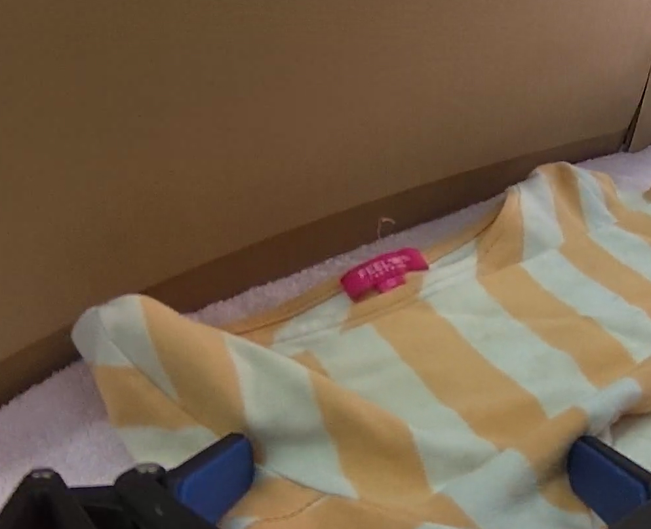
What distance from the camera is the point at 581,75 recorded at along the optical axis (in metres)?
0.268

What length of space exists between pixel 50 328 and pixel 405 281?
147mm

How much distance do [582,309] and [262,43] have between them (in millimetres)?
162

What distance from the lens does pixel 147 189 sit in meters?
0.172

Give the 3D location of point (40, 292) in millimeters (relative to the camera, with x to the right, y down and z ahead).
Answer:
(-110, 7, 166)

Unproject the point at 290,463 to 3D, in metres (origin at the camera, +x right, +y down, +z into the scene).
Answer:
(-0.011, 0.054, 0.127)

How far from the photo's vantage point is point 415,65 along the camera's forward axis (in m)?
0.204

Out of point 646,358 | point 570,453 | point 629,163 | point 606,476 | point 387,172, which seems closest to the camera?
point 606,476

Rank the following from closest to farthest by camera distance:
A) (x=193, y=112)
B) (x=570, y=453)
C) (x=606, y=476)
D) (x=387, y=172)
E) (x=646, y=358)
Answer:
(x=606, y=476) → (x=570, y=453) → (x=646, y=358) → (x=193, y=112) → (x=387, y=172)

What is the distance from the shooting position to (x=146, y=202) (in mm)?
175

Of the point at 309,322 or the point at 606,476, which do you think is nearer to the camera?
the point at 606,476

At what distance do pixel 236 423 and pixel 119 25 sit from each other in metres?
0.129

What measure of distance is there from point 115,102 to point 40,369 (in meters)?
0.109

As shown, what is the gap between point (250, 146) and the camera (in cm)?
18.7

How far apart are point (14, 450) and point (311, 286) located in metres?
0.144

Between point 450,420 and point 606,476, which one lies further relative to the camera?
point 450,420

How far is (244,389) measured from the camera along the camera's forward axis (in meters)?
0.133

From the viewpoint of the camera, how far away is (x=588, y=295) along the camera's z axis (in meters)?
0.185

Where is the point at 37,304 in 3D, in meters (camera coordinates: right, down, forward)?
(-0.113, 0.012, 0.167)

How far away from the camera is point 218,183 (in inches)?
7.37

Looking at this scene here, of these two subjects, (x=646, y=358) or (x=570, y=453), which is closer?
(x=570, y=453)

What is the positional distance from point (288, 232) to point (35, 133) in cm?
11.7

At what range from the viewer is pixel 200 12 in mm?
148
